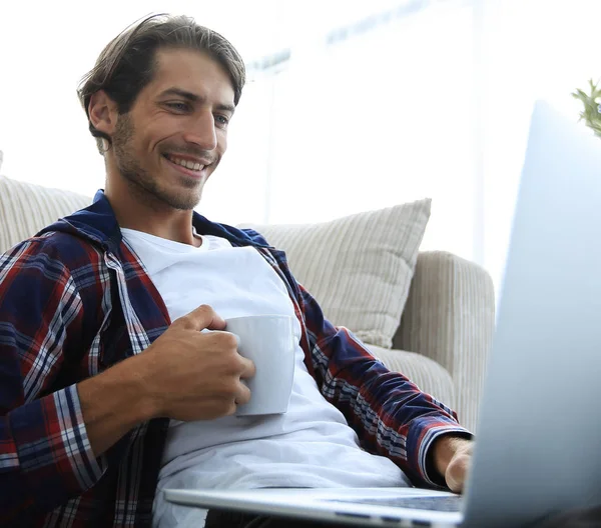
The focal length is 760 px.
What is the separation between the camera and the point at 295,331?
108 cm

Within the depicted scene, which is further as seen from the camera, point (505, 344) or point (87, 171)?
point (87, 171)

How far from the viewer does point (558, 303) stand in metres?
0.44

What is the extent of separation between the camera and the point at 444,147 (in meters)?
3.00

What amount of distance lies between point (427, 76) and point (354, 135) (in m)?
0.40

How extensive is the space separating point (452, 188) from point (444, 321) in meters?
1.27

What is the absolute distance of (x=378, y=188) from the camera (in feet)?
10.4

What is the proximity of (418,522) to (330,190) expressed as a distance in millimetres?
3026

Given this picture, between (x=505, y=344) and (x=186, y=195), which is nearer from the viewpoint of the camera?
(x=505, y=344)

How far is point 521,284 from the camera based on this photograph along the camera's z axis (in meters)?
0.41

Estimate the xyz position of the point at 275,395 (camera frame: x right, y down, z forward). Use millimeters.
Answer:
(-25, 133, 771)

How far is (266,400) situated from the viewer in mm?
769

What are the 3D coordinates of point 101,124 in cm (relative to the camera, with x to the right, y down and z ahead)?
(-32, -23, 123)

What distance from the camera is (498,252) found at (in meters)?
2.80

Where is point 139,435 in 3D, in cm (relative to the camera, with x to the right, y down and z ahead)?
(-18, 19, 84)

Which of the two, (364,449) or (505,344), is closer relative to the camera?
(505,344)

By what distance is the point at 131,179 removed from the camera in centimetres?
116

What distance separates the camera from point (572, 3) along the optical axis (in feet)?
8.83

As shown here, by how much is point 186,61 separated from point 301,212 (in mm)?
2308

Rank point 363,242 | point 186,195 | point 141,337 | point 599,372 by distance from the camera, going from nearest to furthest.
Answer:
point 599,372 < point 141,337 < point 186,195 < point 363,242

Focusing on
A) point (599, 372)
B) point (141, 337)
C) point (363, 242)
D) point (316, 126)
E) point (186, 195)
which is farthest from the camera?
point (316, 126)

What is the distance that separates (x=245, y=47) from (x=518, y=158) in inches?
65.9

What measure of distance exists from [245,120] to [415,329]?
2.32 m
